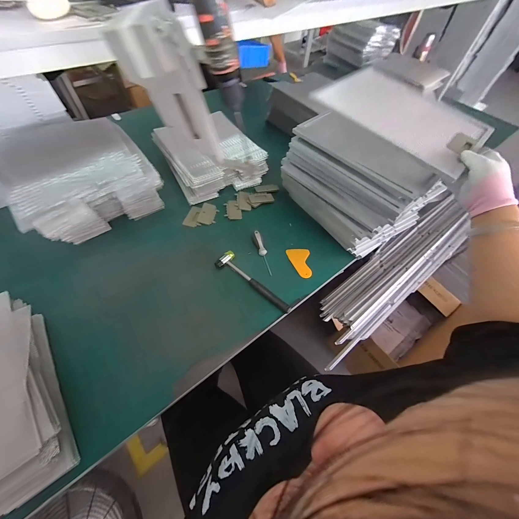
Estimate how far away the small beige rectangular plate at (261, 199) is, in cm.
81.7
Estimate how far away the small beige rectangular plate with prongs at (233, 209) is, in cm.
79.0
